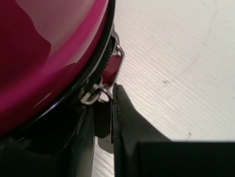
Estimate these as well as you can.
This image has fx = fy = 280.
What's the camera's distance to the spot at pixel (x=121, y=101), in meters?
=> 0.116m
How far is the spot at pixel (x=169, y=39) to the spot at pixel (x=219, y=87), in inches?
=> 2.6in
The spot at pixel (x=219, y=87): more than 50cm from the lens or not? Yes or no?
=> no
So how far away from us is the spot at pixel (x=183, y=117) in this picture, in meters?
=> 0.243m
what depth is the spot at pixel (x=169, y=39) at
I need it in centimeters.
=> 27.5cm
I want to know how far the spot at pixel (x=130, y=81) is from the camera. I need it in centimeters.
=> 24.9cm
